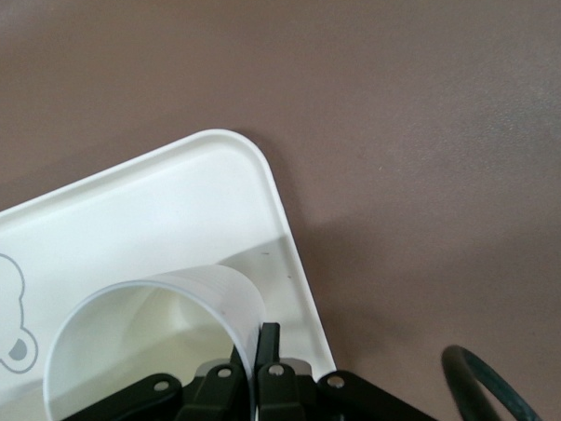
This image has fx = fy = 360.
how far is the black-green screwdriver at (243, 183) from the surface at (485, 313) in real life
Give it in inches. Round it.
Not visible.
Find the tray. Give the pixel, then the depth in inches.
(167, 200), 9 inches
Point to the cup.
(140, 332)
